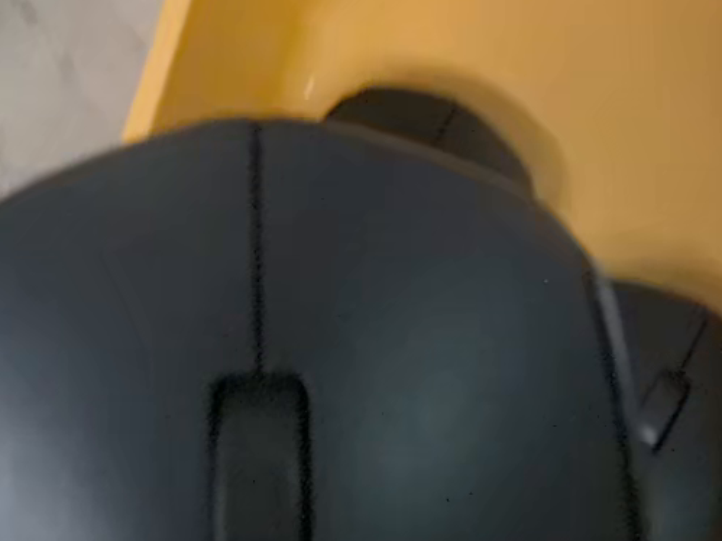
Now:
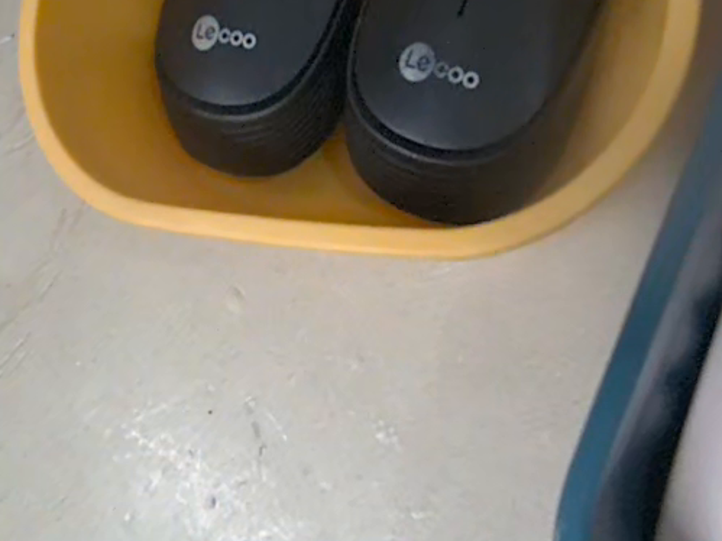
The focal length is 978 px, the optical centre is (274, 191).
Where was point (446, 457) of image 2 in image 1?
out of view
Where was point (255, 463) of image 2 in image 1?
out of view
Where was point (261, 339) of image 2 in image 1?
out of view
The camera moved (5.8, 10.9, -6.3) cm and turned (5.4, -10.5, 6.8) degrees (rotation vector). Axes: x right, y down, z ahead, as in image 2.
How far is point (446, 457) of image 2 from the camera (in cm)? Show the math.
In image 1: out of view, so can't triangulate
Depth ≈ 25.9 cm
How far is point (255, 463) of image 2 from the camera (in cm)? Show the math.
In image 1: out of view, so can't triangulate
Depth ≈ 28.2 cm
